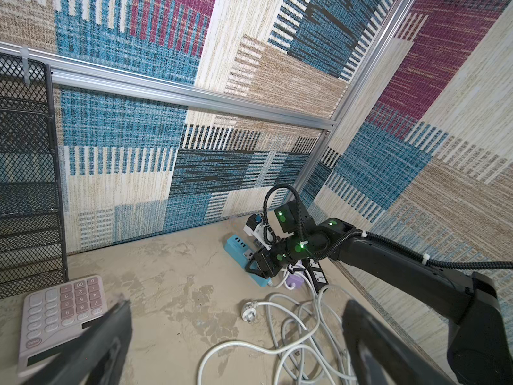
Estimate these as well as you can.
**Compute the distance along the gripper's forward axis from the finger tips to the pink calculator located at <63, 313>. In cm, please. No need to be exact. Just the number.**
18

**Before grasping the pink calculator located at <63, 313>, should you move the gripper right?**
No

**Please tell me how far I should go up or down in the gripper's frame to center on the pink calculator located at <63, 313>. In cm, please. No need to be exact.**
down: 27

